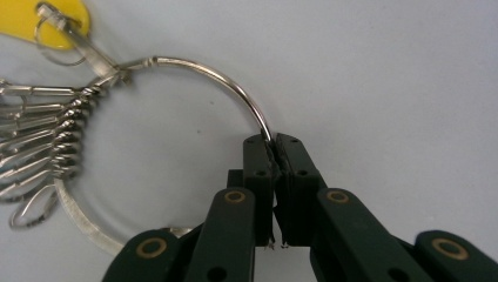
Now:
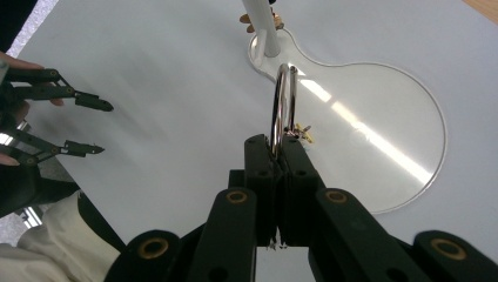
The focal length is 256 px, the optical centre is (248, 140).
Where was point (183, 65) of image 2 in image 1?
out of view
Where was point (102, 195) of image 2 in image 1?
out of view
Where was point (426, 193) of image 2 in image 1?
out of view
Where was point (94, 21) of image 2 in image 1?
out of view
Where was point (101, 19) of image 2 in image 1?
out of view
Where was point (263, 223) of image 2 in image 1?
on the gripper
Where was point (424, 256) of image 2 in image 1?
on the gripper
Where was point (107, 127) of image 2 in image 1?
out of view
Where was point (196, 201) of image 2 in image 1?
out of view
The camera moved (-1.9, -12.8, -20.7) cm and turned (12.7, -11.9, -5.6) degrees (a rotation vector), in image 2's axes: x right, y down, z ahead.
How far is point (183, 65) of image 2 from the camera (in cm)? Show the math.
Same point in image 1: out of view, so can't triangulate
Depth by eye ~ 34.5 cm
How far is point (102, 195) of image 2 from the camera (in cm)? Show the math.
Same point in image 1: out of view, so can't triangulate
Depth by eye ~ 37.2 cm
